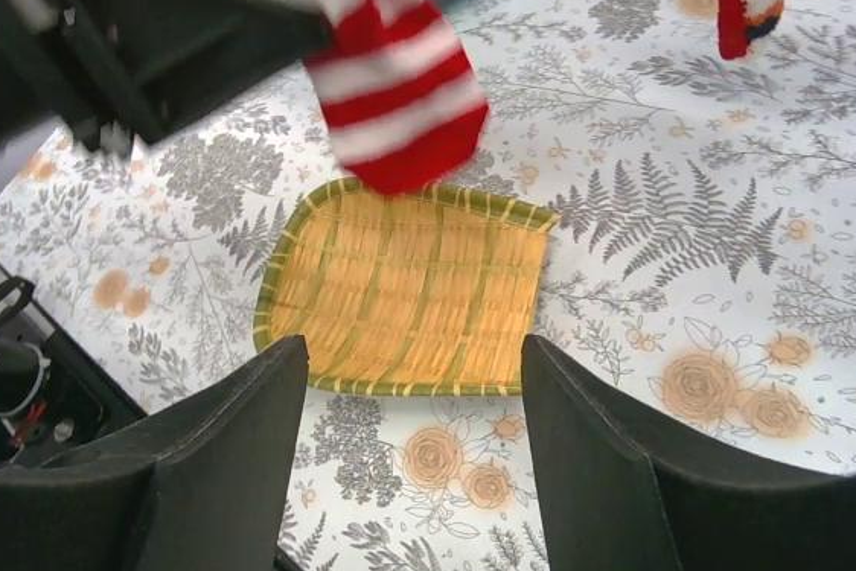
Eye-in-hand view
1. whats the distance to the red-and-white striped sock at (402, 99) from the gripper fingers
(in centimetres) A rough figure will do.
Distance is 15 cm.
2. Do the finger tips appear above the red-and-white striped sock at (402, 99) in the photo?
No.
